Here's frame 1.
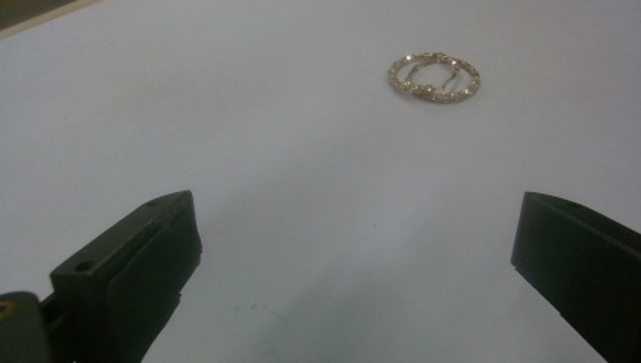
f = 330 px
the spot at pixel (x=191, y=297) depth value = 15 centimetres
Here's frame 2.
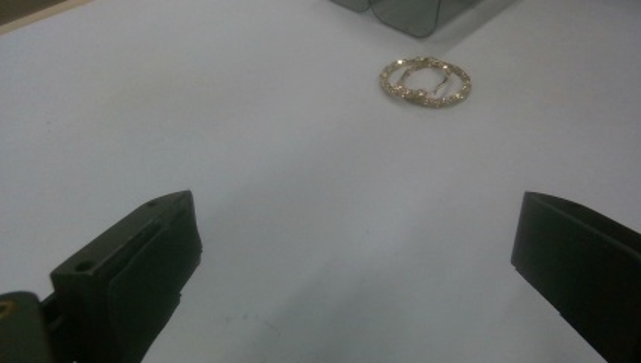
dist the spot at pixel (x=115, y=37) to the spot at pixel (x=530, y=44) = 33 centimetres
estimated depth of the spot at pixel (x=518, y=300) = 13 centimetres
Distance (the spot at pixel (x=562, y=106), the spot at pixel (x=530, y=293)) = 11 centimetres
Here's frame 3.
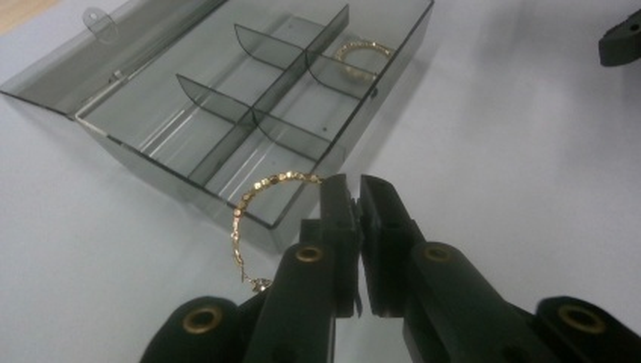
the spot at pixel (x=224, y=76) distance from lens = 24 centimetres
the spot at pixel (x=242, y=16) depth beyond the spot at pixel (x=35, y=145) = 6 centimetres
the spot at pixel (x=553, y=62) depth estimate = 24 centimetres
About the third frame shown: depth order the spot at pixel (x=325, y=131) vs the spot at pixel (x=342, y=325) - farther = the spot at pixel (x=325, y=131)
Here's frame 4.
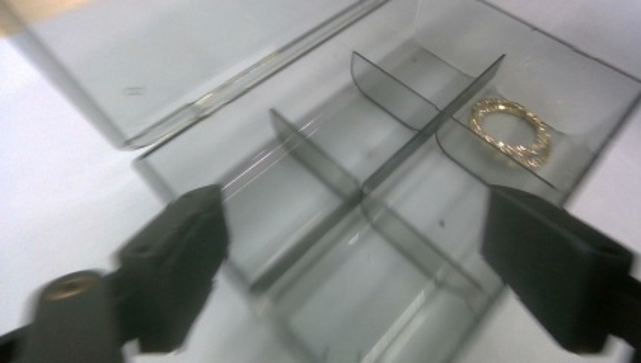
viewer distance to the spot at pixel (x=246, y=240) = 15 centimetres
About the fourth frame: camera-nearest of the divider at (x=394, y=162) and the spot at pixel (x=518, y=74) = the divider at (x=394, y=162)
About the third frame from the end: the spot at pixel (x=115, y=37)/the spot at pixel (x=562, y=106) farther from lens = the spot at pixel (x=115, y=37)
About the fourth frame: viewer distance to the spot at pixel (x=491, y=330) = 14 centimetres
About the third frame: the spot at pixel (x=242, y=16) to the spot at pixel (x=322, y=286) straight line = 27 centimetres
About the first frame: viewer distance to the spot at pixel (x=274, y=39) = 26 centimetres
